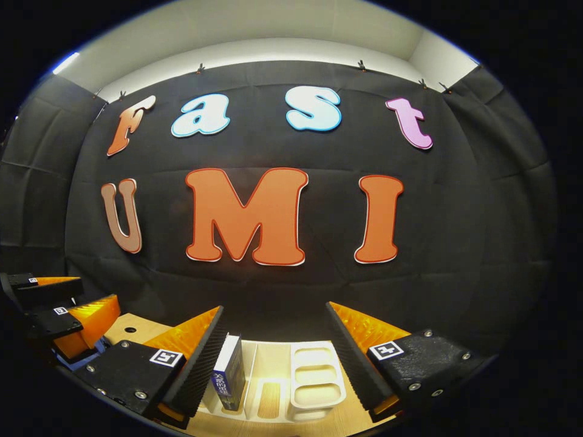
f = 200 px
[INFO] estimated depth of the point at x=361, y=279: 56.1 centimeters
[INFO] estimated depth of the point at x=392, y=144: 58.0 centimeters
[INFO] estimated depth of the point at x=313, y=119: 58.9 centimeters
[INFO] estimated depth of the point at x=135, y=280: 55.4 centimeters
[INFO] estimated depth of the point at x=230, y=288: 56.7 centimeters
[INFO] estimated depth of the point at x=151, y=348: 5.6 centimeters
